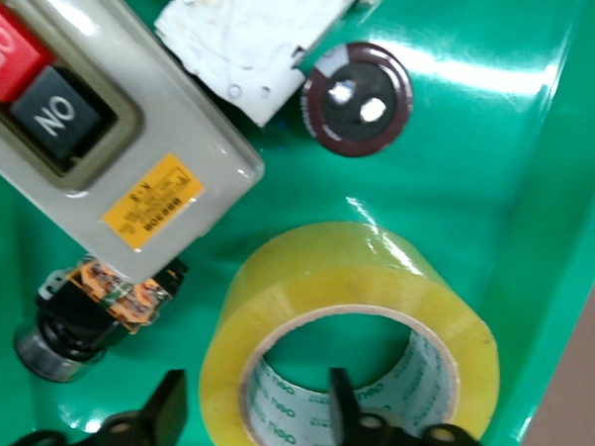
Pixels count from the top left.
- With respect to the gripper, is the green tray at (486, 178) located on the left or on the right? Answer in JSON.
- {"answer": "right"}
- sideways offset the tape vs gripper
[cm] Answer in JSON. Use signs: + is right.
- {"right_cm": 2.5}
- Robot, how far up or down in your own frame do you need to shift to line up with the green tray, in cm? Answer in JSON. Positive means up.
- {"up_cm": 8.9}
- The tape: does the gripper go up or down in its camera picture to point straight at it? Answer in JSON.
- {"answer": "up"}
